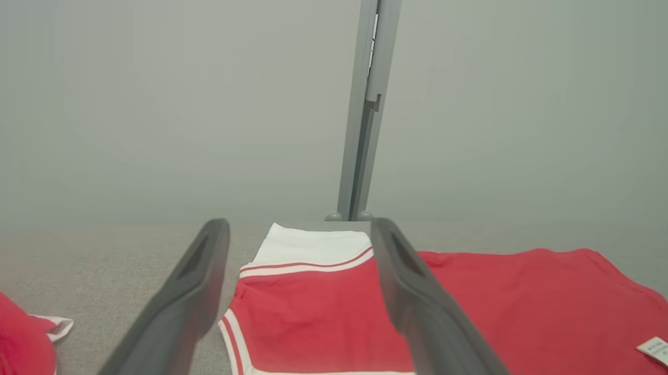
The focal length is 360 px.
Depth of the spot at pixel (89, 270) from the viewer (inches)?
The spot at pixel (89, 270) is at a depth of 12 inches.
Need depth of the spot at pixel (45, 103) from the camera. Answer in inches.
The spot at pixel (45, 103) lies at roughly 23 inches from the camera.
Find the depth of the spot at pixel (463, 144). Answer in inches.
The z-distance from the camera to the spot at pixel (463, 144) is 32 inches.
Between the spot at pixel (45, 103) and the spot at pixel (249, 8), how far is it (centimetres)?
The distance separating the spot at pixel (249, 8) and the spot at pixel (45, 103) is roughly 40 centimetres.
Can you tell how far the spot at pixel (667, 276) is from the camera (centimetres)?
Along the camera's viewing axis, the spot at pixel (667, 276) is 47 centimetres out.
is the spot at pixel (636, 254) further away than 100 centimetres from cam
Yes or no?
no
